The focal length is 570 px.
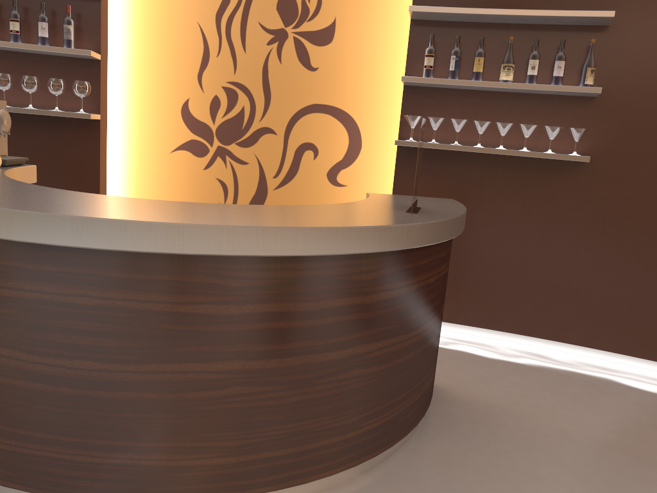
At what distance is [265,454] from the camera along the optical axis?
2078mm

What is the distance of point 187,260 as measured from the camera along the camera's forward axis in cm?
184

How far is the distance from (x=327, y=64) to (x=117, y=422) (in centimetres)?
363

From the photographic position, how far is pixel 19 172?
3042 millimetres

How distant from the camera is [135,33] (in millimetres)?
4821

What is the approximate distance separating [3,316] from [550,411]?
108 inches

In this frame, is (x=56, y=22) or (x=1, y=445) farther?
(x=56, y=22)

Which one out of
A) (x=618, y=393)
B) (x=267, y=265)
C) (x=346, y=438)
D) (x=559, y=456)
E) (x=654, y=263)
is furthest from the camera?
(x=654, y=263)

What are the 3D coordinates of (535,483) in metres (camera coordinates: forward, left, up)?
(2.48, -0.90, -1.03)

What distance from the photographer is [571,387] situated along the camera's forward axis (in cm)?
353

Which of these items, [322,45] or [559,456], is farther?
[322,45]

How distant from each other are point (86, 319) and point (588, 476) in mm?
2228

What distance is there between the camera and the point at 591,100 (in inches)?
148

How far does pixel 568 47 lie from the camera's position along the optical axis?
12.3ft

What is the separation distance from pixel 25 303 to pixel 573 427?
8.78 ft

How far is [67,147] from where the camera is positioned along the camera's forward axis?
166 inches

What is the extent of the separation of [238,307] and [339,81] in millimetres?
3316

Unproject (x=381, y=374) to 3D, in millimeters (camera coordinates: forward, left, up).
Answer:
(2327, -216, -523)

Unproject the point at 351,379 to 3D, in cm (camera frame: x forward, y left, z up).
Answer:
(221, -9, -52)

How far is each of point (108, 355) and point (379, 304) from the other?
100cm

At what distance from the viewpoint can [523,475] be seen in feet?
8.28

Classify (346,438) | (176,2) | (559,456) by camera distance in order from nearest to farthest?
1. (346,438)
2. (559,456)
3. (176,2)

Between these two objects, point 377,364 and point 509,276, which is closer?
point 377,364
